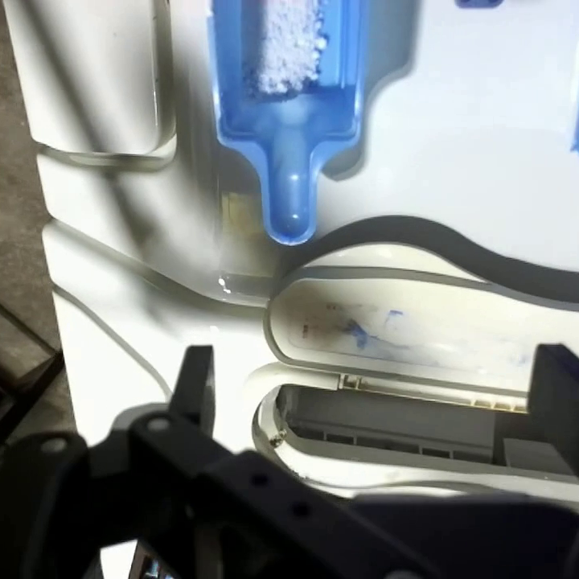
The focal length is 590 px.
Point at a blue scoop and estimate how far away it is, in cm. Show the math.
Pixel: (288, 129)
Opposite edges: (216, 122), (360, 122)
Size in pixels = 360 - 216 = 144 px
Physical size ~ 6.2 cm
Distance from the camera = focal length * physical size / size in pixels = 590 * 6.2 / 144 = 25.4 cm
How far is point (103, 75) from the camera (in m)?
0.332
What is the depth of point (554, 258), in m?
0.327
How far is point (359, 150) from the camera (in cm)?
30.3
